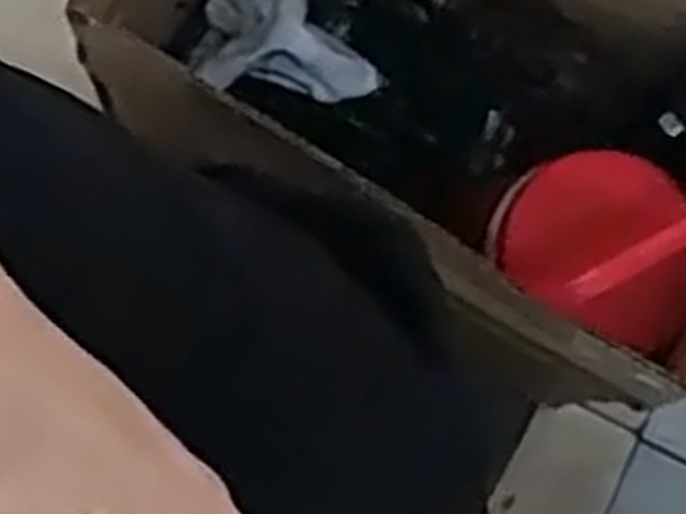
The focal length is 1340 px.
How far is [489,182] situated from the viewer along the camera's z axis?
3.758 ft

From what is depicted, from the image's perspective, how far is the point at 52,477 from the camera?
0.233 m

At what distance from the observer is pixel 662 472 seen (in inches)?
46.75

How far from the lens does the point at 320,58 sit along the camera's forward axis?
1.070 metres

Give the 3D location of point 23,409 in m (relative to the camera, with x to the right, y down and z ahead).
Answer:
(-0.056, 0.026, 0.236)

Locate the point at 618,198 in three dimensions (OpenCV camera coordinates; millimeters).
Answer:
(193, -41, 940)

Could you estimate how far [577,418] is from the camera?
118.9cm

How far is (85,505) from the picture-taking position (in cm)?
23.4

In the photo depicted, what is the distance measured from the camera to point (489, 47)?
117.6 centimetres

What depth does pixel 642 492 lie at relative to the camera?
3.903 feet

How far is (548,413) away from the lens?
118.4 cm

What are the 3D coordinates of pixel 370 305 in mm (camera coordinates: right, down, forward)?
(22, 38, 1054)
